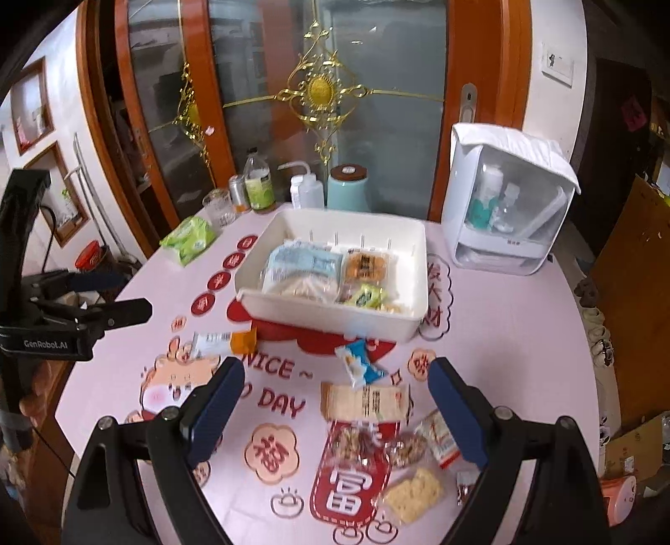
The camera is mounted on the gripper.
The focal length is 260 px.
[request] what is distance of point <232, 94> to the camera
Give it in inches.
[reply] 20.3 inches
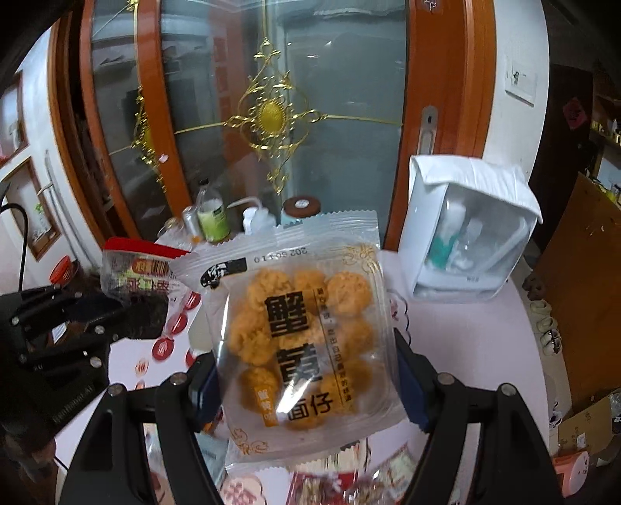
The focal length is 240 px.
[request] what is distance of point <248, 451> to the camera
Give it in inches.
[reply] 2.9 inches
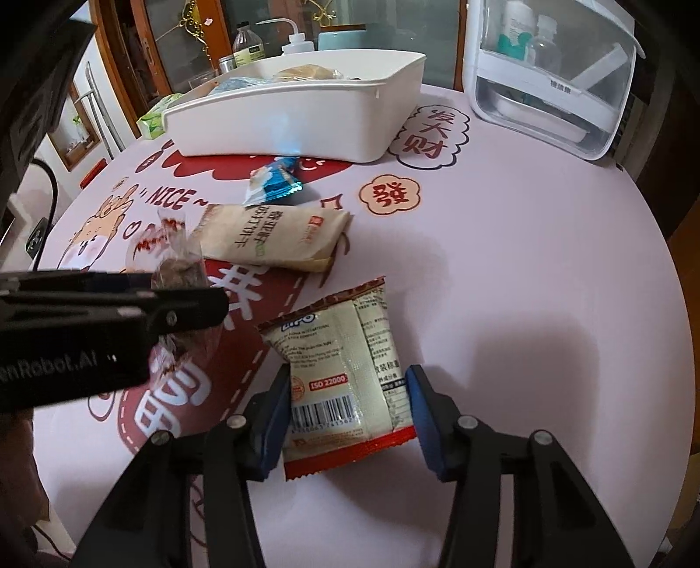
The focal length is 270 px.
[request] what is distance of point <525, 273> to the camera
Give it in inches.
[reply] 6.2 inches
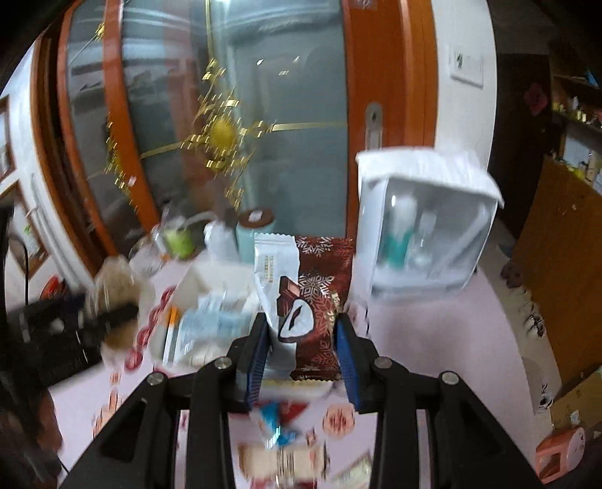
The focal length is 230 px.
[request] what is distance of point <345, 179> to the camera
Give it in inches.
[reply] 20.1 inches
